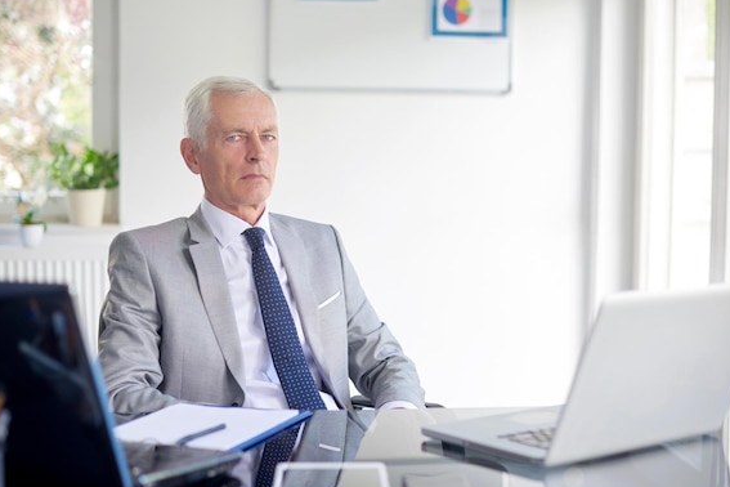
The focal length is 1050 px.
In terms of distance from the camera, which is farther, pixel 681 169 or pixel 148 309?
pixel 681 169

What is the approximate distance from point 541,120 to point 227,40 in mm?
1249

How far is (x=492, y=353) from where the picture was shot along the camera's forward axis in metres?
4.13

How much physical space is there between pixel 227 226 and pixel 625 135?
2.11m

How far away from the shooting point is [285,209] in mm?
4060

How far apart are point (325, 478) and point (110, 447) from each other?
0.34 m

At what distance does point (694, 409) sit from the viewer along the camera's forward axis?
1.64 metres

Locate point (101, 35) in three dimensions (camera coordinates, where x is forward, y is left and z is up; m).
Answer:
(4.18, 1.04, 0.82)

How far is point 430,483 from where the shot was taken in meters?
1.37

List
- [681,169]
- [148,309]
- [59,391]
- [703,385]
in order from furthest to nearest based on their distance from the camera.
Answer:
1. [681,169]
2. [148,309]
3. [703,385]
4. [59,391]

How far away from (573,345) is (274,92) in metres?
1.53

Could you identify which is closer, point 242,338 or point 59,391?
point 59,391

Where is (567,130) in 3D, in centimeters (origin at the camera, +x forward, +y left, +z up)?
(411, -79, 44)

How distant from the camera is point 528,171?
4.10 m

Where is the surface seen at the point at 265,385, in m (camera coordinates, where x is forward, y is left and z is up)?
(2.31, 0.22, -0.31)

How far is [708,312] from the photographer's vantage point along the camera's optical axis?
1.52 m

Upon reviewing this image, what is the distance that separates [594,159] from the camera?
13.4ft

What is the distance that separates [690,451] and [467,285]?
2500mm

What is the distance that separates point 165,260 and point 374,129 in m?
1.83

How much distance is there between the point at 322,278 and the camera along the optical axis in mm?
2518

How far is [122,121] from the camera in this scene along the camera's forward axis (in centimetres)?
400

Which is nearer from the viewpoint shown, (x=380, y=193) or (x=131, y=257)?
(x=131, y=257)

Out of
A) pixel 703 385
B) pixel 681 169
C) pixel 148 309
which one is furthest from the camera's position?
pixel 681 169
